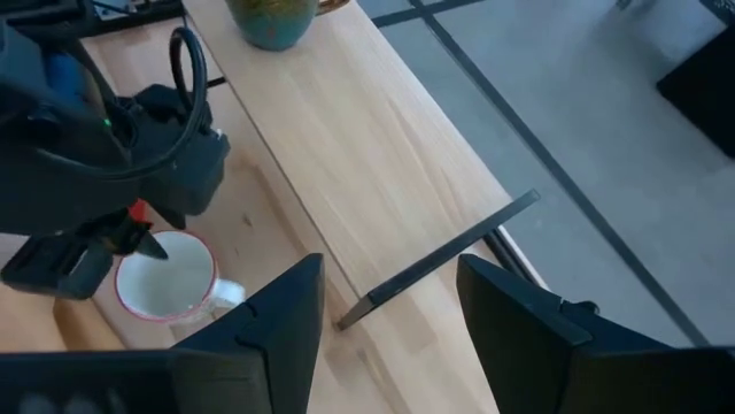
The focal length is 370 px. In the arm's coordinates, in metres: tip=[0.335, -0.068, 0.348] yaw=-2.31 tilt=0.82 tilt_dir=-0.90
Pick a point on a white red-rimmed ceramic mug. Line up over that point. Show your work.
White red-rimmed ceramic mug: pixel (169, 291)
Going straight down, the gripper lands at: (335, 344)
Offset right in the image ≈ -0.151 m
Offset up in the image ≈ 0.047 m
Image right, in the arm's axes = (cos(yaw), sin(yaw)) = (cos(-2.31), sin(-2.31)) = (-0.674, -0.739)
Image up, in the arm's axes = (-sin(yaw), cos(yaw)) = (0.739, -0.674)
Move = offset right × image right + offset up × image up = -0.151 × (-0.674, -0.739) + 0.047 × (0.739, -0.674) = (0.137, 0.080) m
New position = tip + move = (0.335, -0.068) + (0.137, 0.080) = (0.472, 0.012) m
Distance to move = √(0.137² + 0.080²) = 0.159 m
Lined up before moving (within 0.02 m)? 0.159 ≥ 0.02, so no
